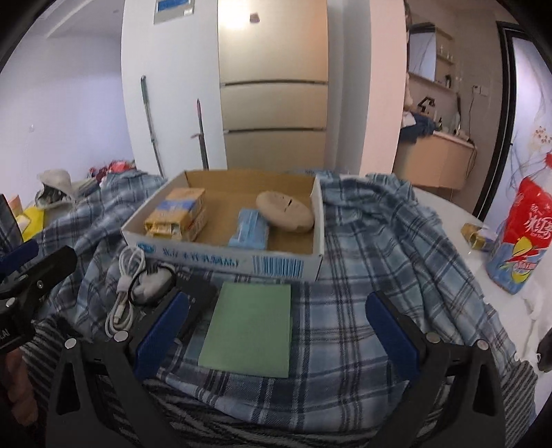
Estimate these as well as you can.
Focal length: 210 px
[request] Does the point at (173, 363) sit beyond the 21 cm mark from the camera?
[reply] no
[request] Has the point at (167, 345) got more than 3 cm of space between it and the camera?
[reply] yes
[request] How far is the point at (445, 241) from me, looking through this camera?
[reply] 20.1 cm
